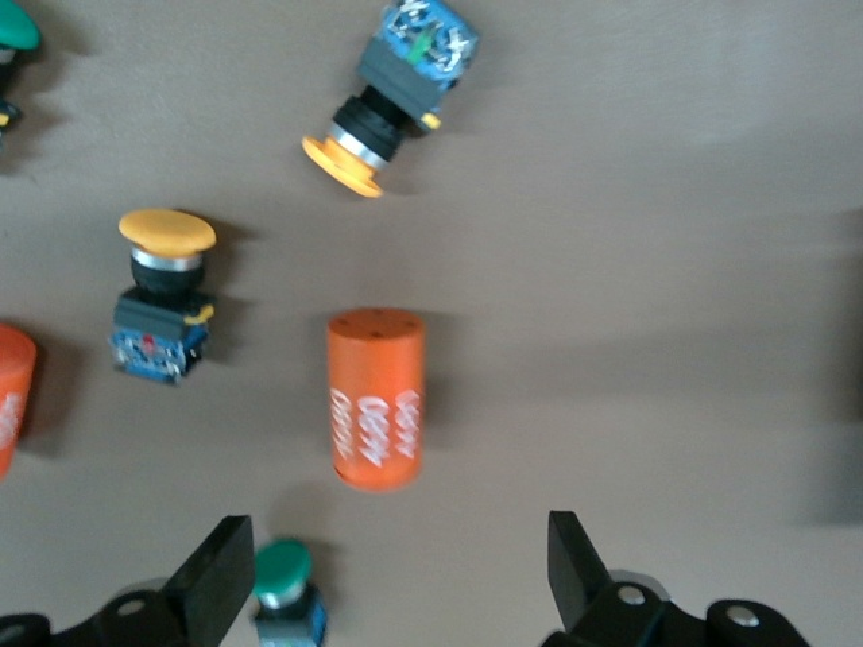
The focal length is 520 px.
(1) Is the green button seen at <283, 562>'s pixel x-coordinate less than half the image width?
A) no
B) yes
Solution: B) yes
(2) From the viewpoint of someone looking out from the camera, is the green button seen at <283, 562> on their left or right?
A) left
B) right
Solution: A) left
